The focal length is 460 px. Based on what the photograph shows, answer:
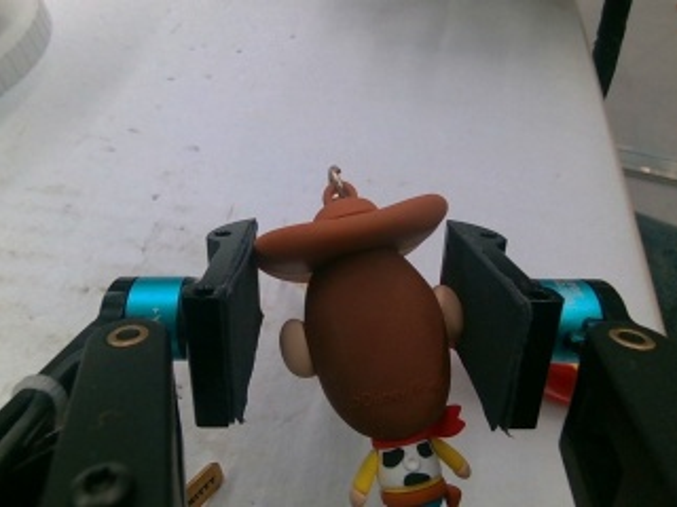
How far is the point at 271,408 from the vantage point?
5.57 inches

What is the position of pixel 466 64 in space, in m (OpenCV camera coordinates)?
(0.071, -0.106, 0.260)

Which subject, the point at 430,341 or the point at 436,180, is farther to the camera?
the point at 436,180

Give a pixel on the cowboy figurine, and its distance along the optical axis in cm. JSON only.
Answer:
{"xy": [377, 349], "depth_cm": 8.5}

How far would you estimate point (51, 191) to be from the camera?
0.184 m

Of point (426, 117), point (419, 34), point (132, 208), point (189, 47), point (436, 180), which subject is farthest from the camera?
point (419, 34)

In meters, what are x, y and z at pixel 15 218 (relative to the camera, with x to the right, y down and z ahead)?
(-0.129, -0.014, 0.175)

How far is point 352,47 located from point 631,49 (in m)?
1.569

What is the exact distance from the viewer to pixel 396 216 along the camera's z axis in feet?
0.302

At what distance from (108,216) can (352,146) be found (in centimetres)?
11.0

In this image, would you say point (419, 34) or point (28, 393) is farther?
point (419, 34)

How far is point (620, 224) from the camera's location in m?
0.199

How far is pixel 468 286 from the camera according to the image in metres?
0.097

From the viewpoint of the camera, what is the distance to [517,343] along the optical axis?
7.9 centimetres

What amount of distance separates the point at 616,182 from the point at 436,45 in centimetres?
12.6

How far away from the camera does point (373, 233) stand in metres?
0.092

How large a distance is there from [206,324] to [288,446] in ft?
0.246

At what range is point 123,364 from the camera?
0.209 feet
